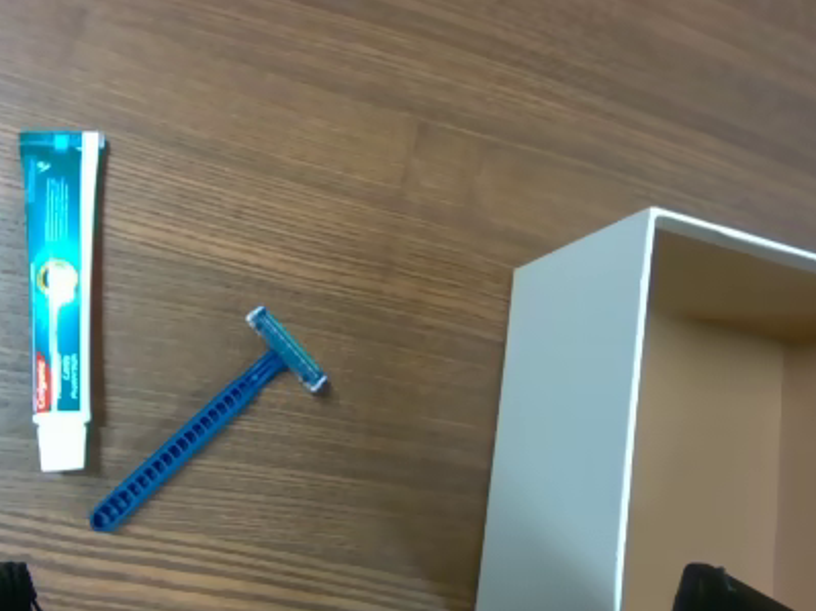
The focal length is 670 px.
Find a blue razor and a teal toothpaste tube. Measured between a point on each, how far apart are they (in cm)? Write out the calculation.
Blue razor: pixel (285, 356), depth ≈ 29.0 cm
Teal toothpaste tube: pixel (58, 154), depth ≈ 27.9 cm
Gap across the image ≈ 12.8 cm
Depth gap = 29.0 − 27.9 = 1.1 cm
Straight-line distance = √(gap across the image² + depth gap²) = √(12.8² + 1.1²) = 12.8 cm
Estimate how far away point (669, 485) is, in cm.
35.3
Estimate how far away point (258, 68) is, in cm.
31.6
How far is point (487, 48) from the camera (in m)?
0.35
